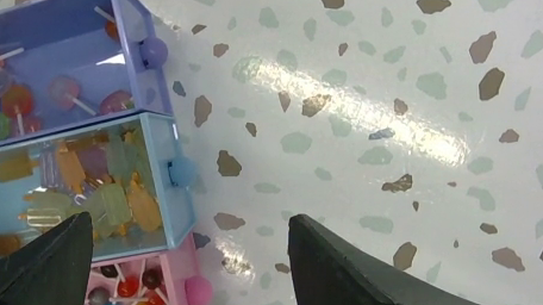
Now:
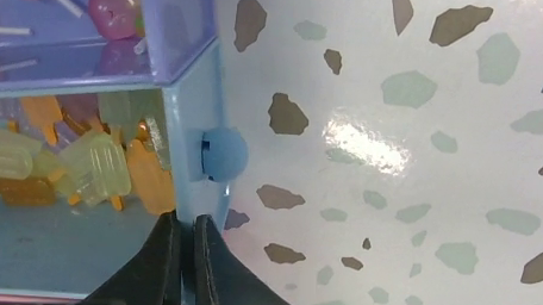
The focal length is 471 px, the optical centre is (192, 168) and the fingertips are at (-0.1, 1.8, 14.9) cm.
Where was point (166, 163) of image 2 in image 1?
[151, 189]
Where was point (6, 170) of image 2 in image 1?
[47, 224]
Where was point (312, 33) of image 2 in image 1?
[238, 114]
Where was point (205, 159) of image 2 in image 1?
[171, 172]
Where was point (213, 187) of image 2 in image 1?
[181, 195]
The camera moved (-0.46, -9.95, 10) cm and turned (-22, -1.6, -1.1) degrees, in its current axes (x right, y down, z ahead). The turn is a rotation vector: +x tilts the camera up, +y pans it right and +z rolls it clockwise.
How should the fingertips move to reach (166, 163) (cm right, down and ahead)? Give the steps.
Same point in image 1: (151, 189)
Lens distortion: small
Without the rotation = (151, 189) rotated by (22, 1.6, 1.1) degrees = (164, 1)
Disparity in y = 1 - 163 = -162 px
Pixels from centre = 1 - 168 = -167 px
Depth = (focal length × move down - pixels from centre × move ahead) / disparity = (471 × (-9.95) - (-167) × 10) / (-162) = (-4686.45 - (-1670)) / (-162) = -3016.45 / (-162) = 18.6 cm
Right of the camera = (x - centre x) × depth / focal length = (166 - 192) × 18.6 / 471 = -1.0 cm
Down from the camera = (y - centre y) × depth / focal length = (163 - 168) × 18.6 / 471 = -0.2 cm
Offset = (right, down, depth) - fingertips = (-1.0, -0.2, 18.6) - (-0.1, 1.8, 14.9) = (-0.9, -2.0, 3.7) cm
Would closing now pinch that exact spot? no
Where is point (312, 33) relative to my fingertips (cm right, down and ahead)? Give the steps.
Same point in image 1: (238, 114)
Lens distortion: small
Without the rotation = (238, 114) rotated by (22, 1.6, 1.1) degrees = (261, -88)
Disparity in y = -88 - 33 = -121 px
Pixels from centre = -88 - 168 = -256 px
Depth = (focal length × move down - pixels from centre × move ahead) / disparity = (471 × (-9.95) - (-256) × 10) / (-121) = (-4686.45 - (-2560)) / (-121) = -2126.45 / (-121) = 17.6 cm
Right of the camera = (x - centre x) × depth / focal length = (312 - 192) × 17.6 / 471 = 4.5 cm
Down from the camera = (y - centre y) × depth / focal length = (33 - 168) × 17.6 / 471 = -5.0 cm
Offset = (right, down, depth) - fingertips = (4.5, -5.0, 17.6) - (-0.1, 1.8, 14.9) = (4.6, -6.8, 2.7) cm
Would closing now pinch that exact spot? no
